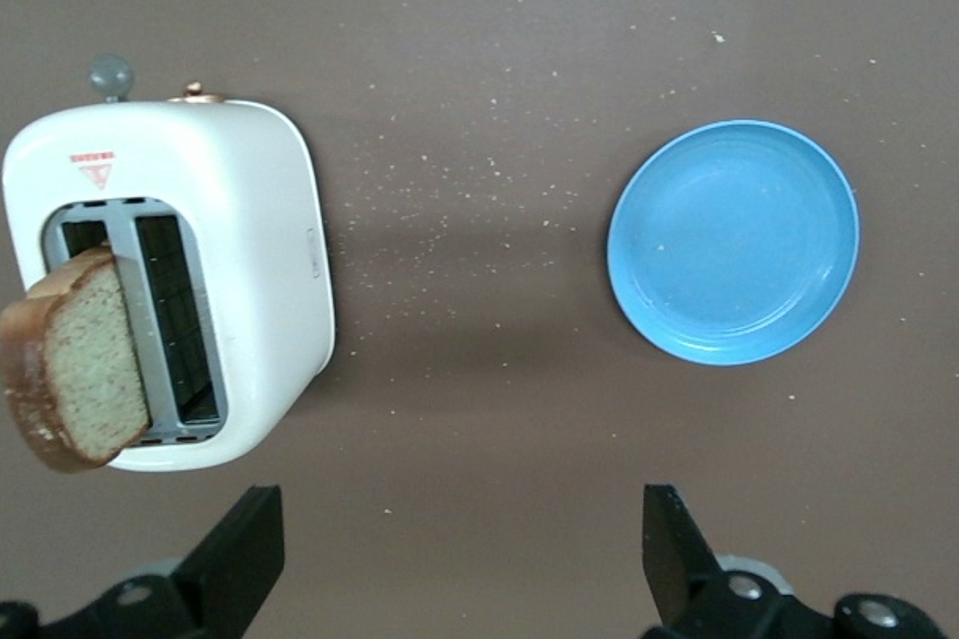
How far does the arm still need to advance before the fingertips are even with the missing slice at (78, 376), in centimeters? 14.6 cm
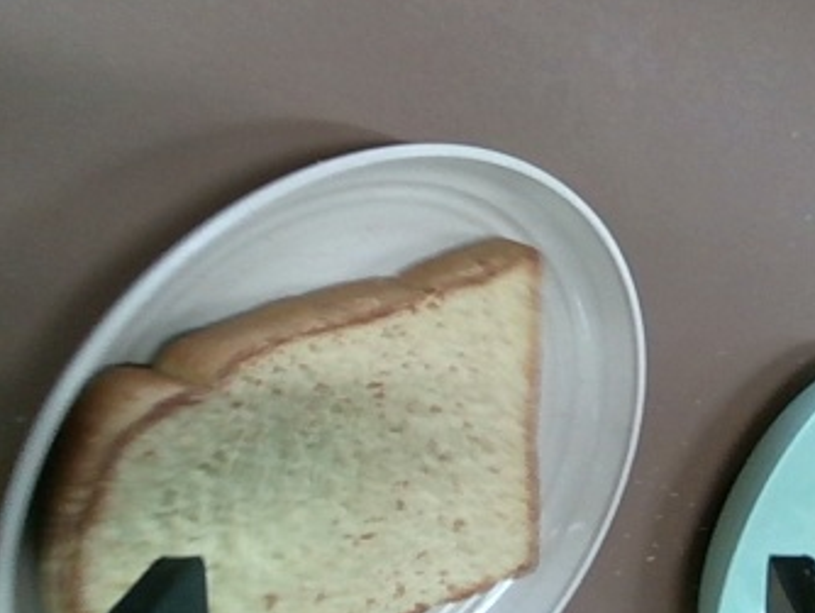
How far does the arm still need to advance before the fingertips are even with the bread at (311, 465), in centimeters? 8.5 cm
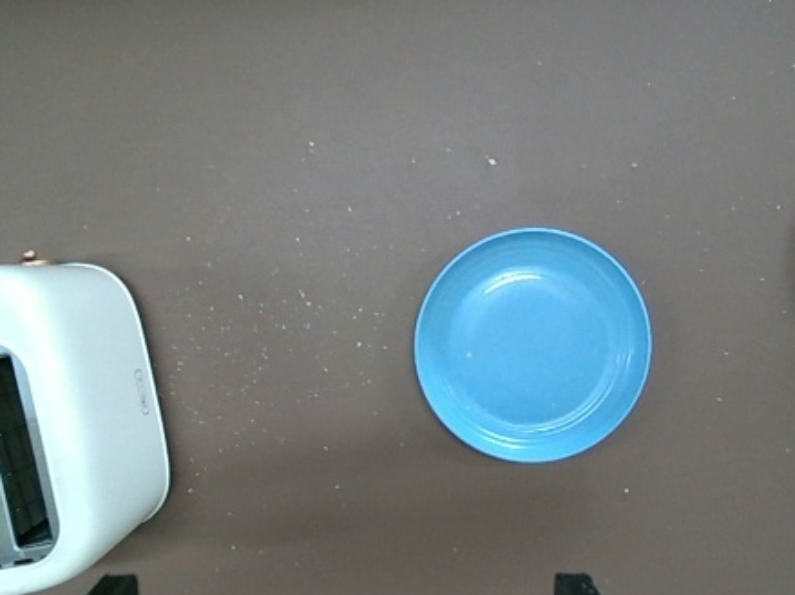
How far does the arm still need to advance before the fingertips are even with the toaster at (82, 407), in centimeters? 30.7 cm
